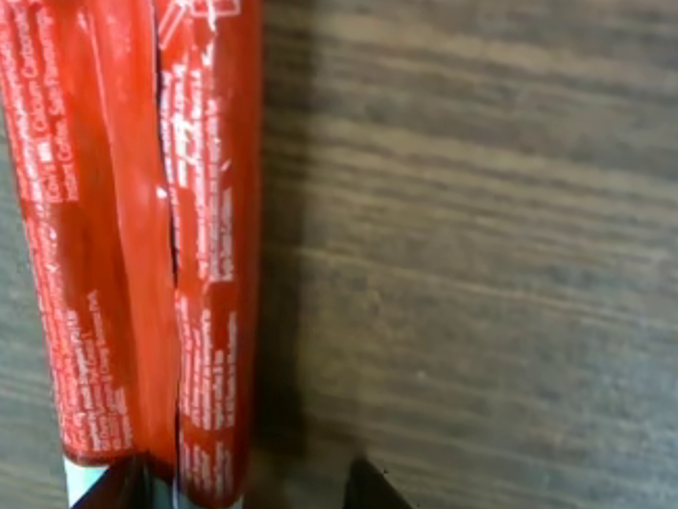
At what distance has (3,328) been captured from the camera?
0.296 feet

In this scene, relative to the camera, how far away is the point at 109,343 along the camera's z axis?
0.083m

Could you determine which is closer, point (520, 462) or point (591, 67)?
point (591, 67)

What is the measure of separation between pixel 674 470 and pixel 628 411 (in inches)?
0.44

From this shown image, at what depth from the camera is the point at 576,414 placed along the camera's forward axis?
0.089m

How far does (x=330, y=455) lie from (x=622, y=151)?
0.054m

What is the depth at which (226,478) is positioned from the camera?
90mm

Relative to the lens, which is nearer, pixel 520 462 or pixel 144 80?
pixel 144 80

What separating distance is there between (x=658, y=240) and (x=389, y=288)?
0.029m

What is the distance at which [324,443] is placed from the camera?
9.5 cm

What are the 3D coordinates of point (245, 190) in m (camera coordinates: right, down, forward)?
(-0.010, -0.007, 0.073)

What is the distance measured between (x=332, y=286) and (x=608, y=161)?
3.3 cm

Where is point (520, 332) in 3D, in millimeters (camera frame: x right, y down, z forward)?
(21, 9, 85)

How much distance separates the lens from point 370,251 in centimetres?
8.1

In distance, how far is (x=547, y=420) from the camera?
9.0 centimetres

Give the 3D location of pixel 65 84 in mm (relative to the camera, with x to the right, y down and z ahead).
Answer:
(-29, -18, 69)

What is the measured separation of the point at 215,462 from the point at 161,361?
1.5 cm

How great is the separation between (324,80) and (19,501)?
8.5cm

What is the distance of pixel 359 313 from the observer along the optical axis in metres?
0.085

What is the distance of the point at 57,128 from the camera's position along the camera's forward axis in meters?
0.071
